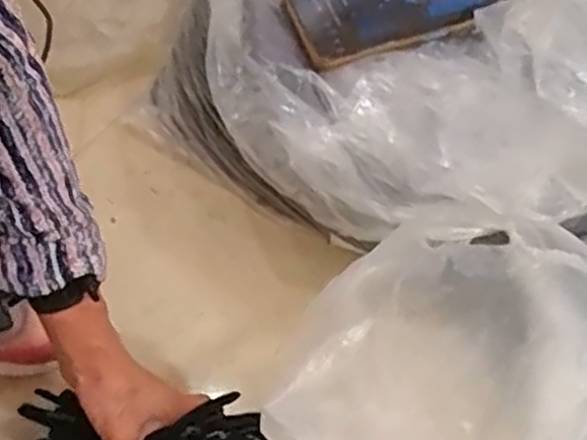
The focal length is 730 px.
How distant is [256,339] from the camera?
0.632 metres

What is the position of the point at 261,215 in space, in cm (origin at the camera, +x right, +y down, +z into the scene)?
(-3.1, -0.3, 68.1)

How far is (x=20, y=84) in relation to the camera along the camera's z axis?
13.95 inches

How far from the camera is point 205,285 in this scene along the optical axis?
0.658m

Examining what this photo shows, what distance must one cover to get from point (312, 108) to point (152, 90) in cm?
26.5

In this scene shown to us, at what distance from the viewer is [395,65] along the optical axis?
0.527 m

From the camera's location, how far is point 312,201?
21.85 inches

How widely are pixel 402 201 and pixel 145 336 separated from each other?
0.920 ft

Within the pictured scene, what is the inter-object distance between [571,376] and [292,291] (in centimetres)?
26.0

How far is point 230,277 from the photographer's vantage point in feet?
2.151

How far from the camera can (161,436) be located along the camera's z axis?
506mm

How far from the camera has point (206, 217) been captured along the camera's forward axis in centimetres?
67.5

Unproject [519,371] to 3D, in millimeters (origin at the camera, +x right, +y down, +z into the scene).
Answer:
(148, 100, 478)

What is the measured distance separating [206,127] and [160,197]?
7.9 cm

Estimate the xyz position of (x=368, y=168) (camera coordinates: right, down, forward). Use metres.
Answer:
(0.050, -0.034, 0.495)

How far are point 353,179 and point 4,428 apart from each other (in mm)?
362

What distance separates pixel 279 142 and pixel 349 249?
150mm

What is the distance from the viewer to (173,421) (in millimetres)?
511
